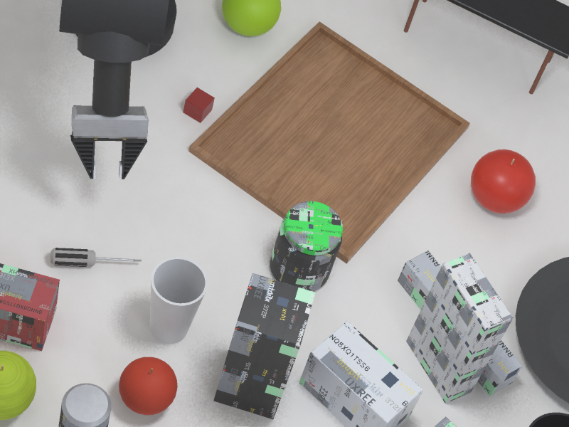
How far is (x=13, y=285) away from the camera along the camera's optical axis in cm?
188.0

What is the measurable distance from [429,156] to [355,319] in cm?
28.4

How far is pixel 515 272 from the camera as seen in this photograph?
6.894 ft

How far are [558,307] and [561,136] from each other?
11.05 inches

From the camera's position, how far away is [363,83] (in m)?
2.231

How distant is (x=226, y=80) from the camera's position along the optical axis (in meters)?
2.197

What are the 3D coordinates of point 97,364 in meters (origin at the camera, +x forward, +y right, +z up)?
(1.922, -0.220, -0.178)

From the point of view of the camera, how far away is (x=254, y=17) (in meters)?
2.193

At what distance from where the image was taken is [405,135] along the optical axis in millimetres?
2193

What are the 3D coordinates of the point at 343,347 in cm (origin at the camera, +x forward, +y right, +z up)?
(190.6, 6.9, -15.7)

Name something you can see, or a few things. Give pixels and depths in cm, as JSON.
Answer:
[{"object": "cube", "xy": [198, 104], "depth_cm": 212.9}, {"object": "box", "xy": [458, 327], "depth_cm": 188.3}]

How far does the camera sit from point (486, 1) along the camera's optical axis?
87.20 inches

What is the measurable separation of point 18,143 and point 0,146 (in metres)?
0.023

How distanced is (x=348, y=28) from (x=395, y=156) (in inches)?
8.87

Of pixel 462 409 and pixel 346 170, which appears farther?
pixel 346 170

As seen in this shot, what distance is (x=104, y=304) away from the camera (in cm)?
197.0

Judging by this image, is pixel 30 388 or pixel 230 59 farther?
pixel 230 59

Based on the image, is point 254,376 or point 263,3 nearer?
point 254,376
